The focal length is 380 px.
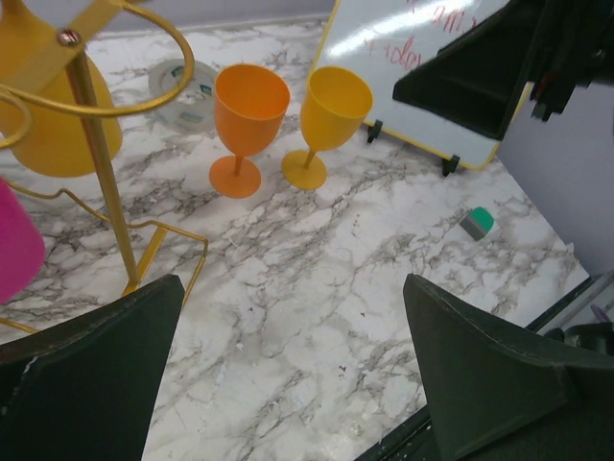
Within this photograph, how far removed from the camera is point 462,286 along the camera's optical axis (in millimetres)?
588

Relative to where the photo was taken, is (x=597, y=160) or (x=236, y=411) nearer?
(x=236, y=411)

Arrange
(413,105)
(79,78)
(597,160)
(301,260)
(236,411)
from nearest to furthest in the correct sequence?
(79,78)
(413,105)
(236,411)
(301,260)
(597,160)

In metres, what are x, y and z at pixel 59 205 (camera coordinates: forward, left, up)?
(0.460, 0.310, 0.037)

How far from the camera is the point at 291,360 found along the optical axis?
18.15 inches

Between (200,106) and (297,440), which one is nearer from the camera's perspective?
(297,440)

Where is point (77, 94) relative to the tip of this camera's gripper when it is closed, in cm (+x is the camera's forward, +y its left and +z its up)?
(3.4, 10.8, 8.8)

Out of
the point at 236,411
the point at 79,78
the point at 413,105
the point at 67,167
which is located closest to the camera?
the point at 79,78

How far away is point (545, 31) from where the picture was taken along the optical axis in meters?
0.181

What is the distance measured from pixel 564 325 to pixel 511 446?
0.670 metres

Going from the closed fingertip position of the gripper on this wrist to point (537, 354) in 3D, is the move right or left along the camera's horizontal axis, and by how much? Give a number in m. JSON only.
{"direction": "right", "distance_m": 0.050}

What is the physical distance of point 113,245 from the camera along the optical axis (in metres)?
0.458

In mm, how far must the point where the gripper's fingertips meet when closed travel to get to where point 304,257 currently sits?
380

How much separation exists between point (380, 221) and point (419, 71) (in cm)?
37.0

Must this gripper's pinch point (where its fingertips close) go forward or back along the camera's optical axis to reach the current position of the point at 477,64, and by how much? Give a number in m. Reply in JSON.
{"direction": "forward", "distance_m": 0.067}

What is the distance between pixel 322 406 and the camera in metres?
0.448

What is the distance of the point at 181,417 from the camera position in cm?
40.0

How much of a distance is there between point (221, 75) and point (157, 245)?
20.2 centimetres

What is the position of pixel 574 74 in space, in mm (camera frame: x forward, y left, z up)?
(206, -146, 89)

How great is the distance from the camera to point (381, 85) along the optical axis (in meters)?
0.632

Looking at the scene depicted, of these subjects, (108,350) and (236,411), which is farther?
(236,411)

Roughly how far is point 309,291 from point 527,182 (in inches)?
21.62

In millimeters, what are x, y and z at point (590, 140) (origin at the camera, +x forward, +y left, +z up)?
(655, -495, 167)

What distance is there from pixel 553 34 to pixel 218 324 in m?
0.411

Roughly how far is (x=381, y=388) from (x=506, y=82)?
1.276 feet

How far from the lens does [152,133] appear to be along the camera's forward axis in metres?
0.544

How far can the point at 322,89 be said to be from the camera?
1.599 ft
